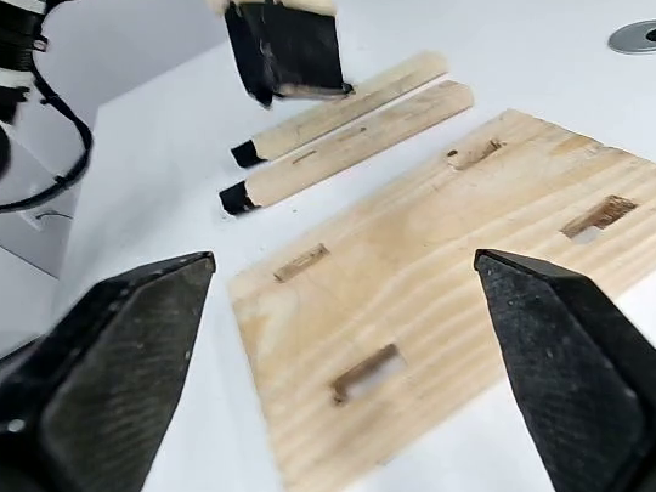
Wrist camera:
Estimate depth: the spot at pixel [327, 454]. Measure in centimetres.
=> That's 17.2 cm.
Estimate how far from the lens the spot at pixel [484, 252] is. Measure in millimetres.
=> It's 100 mm away.
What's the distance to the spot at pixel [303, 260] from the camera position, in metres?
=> Its depth is about 0.261 m.
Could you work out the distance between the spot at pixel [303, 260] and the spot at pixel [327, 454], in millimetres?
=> approx 126 mm
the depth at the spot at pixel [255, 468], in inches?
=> About 7.1 in from the camera.
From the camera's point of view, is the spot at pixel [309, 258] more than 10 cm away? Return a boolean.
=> True
